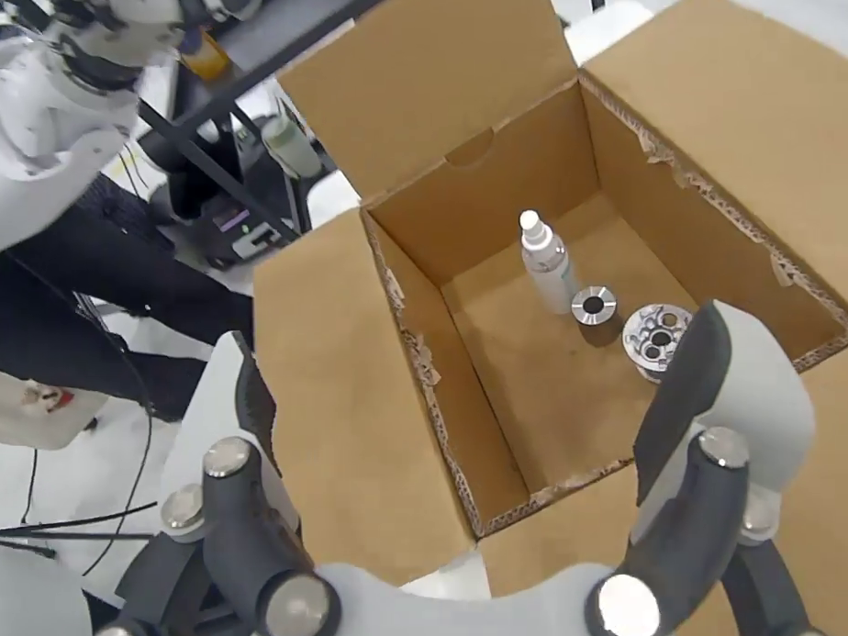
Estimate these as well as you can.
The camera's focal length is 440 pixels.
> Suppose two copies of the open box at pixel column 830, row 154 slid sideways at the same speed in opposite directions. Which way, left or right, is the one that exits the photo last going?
left
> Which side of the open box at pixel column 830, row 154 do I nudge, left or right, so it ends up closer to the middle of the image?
right
